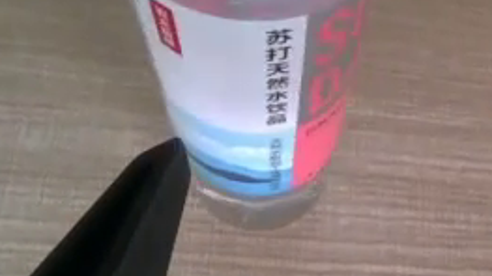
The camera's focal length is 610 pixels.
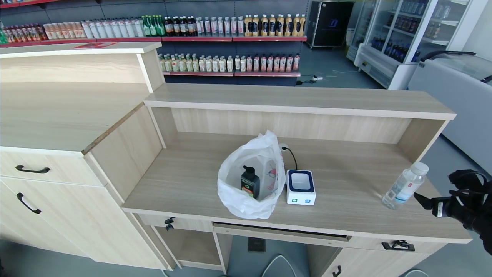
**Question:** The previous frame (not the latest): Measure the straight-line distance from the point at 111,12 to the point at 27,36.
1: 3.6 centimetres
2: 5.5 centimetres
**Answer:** 1: 3.6 centimetres

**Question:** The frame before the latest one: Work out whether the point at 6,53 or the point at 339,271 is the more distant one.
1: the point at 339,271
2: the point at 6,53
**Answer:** 2: the point at 6,53

